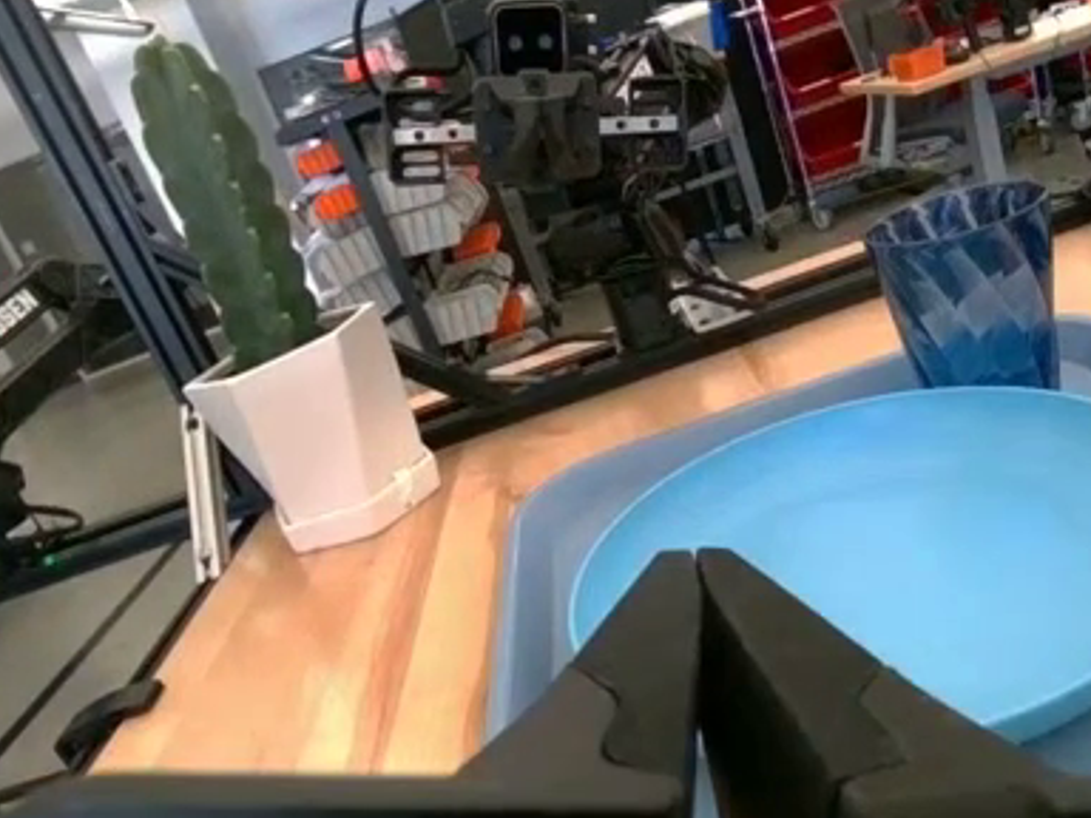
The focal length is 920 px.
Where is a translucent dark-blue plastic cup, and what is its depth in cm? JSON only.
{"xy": [964, 248], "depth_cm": 42.1}
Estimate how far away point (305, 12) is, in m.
4.70
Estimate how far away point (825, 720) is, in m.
0.07
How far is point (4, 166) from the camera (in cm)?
429.4
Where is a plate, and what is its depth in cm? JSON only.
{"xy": [981, 521], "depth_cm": 39.3}
